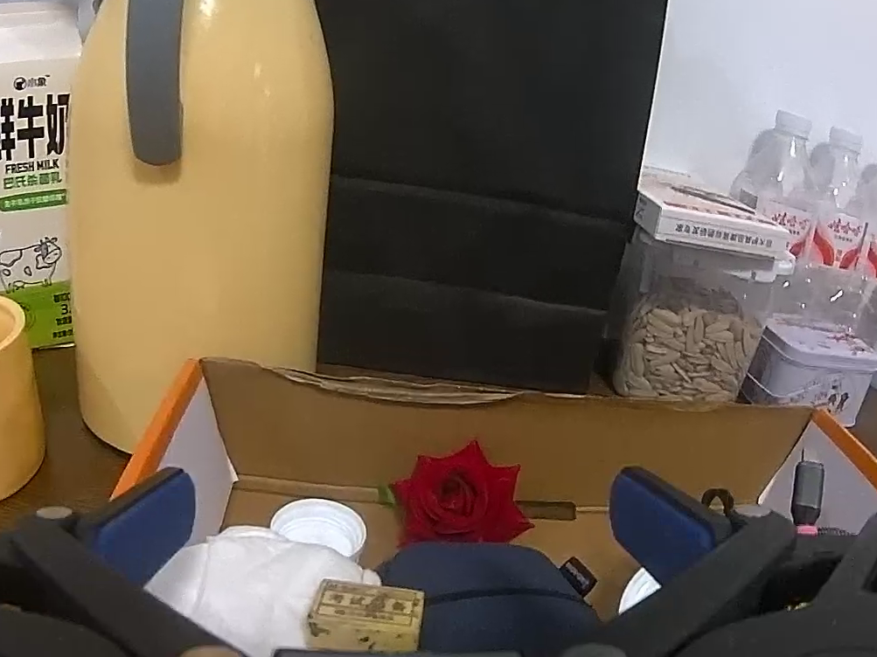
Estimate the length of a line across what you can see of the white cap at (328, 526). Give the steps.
Actual size ≈ 4.1 cm
Endpoints: (277, 510), (366, 538)
Size in the image = √((366 - 277)² + (538 - 510)²) = 93 px
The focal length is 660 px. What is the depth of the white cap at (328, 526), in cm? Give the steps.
Depth = focal length × actual size / size in the image = 660 × 4.1 / 93 = 29.1 cm
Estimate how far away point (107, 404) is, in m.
0.31
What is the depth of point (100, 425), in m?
0.32
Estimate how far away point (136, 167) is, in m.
0.26
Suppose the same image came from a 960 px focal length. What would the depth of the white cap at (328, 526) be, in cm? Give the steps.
Depth = focal length × actual size / size in the image = 960 × 4.1 / 93 = 42.3 cm
